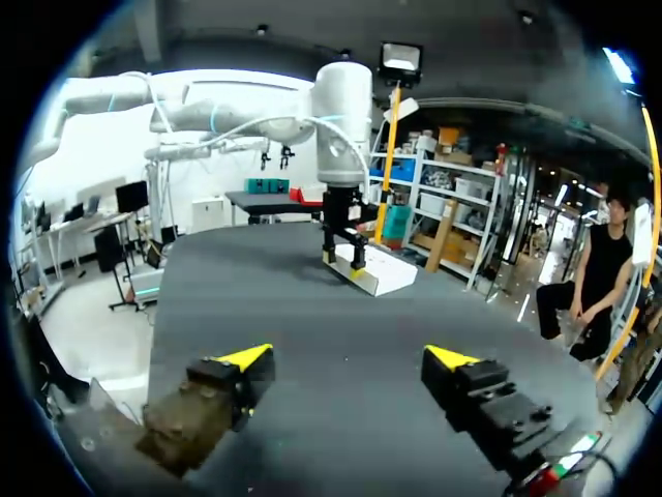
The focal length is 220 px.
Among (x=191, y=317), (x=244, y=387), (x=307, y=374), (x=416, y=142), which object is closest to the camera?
(x=244, y=387)

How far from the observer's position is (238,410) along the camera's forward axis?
66 mm

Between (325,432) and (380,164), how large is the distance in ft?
12.779

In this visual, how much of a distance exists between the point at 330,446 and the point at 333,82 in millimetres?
506

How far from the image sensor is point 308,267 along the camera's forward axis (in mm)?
552

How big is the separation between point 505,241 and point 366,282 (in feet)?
8.875

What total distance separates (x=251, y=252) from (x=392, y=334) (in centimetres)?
46.2

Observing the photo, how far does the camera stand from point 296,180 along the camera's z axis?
10.621 feet

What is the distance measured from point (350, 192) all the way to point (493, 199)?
2287 millimetres

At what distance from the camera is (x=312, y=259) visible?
0.606 m

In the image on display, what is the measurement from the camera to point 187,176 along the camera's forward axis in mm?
2188

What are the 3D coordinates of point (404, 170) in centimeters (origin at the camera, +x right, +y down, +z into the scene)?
(86.5, -140.4, 288.2)

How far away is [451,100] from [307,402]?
3.226 meters

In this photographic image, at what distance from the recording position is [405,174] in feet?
9.462

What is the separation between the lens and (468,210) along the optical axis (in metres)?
2.294

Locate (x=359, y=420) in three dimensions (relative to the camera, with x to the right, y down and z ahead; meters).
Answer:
(0.015, 0.173, 0.197)

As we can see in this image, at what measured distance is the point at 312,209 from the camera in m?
1.594

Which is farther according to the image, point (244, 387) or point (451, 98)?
point (451, 98)

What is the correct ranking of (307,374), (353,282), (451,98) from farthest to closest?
(451,98) > (353,282) > (307,374)

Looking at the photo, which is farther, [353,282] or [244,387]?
[353,282]

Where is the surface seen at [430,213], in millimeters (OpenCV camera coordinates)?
(1101, -677, 2608)

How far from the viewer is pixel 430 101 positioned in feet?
7.272
